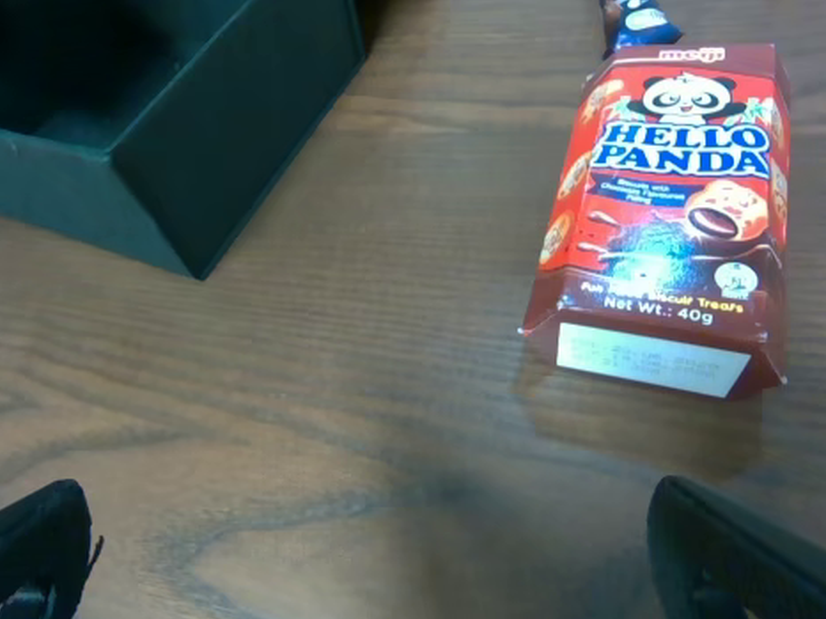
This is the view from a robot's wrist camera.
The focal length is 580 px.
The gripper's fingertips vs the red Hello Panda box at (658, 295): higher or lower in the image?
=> Lower
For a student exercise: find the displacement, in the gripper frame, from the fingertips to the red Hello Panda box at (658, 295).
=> Right 90mm, up 4mm and forward 89mm
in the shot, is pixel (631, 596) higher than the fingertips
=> No
